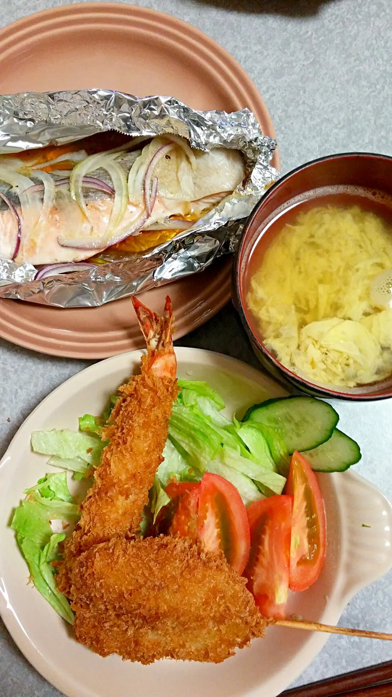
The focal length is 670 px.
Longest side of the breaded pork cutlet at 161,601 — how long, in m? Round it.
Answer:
It measures roughly 0.09 m.
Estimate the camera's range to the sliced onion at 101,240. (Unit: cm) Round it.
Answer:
The sliced onion at 101,240 sits about 36 cm away.
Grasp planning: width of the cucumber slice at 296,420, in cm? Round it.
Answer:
I'd estimate 3 cm.
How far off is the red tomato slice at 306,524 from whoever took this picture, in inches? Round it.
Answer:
It's 14 in away.
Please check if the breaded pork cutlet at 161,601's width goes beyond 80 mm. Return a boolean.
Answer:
false
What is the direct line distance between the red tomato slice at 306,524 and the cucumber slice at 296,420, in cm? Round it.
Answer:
It comes to 5 cm.
